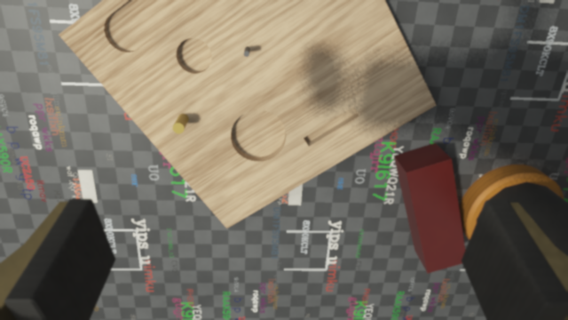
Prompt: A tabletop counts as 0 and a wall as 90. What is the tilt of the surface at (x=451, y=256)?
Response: 0 degrees.

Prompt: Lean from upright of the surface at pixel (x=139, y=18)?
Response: 90 degrees.

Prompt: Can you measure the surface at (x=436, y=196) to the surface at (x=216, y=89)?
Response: 20.0 cm.

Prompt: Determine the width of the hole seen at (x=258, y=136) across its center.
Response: 4.5 cm.

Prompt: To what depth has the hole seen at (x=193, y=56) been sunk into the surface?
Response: 0.8 cm.

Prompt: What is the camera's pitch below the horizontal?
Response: 65 degrees.

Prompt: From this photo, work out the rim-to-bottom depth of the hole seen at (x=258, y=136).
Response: 0.9 cm.

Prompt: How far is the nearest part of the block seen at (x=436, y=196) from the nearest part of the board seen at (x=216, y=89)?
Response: 2.7 cm.

